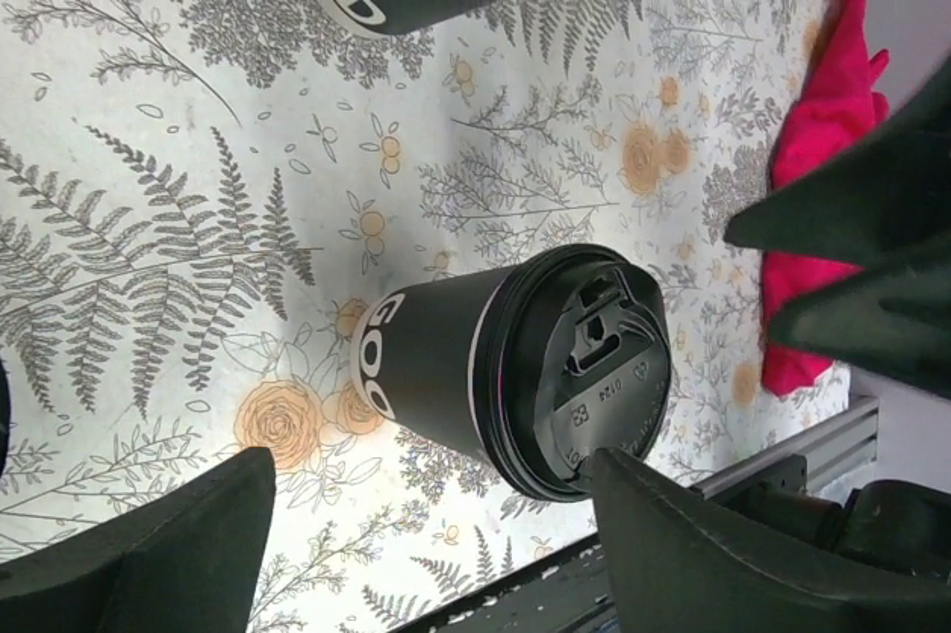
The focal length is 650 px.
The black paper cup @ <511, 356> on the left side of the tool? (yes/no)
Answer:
No.
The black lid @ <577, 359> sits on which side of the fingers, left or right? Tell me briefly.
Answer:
Right!
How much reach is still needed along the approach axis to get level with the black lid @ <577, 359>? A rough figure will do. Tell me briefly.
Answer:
Looks like 54 millimetres.
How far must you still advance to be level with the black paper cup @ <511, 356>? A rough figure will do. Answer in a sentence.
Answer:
I'd say 51 millimetres.
